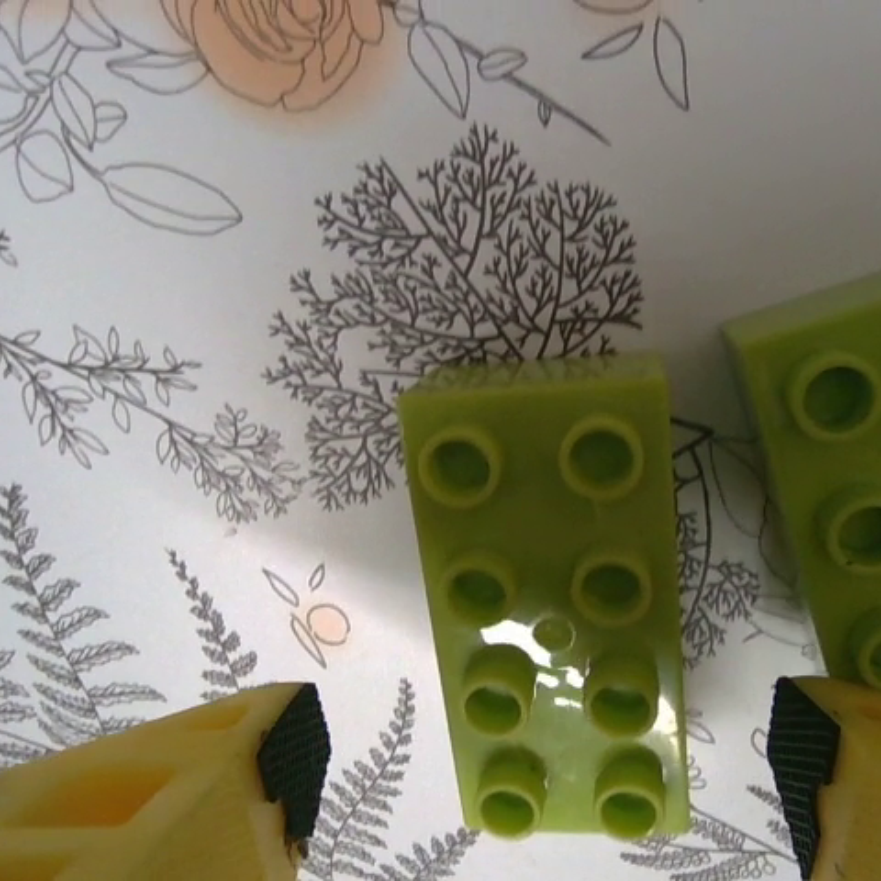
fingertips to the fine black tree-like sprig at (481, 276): 5.9 centimetres
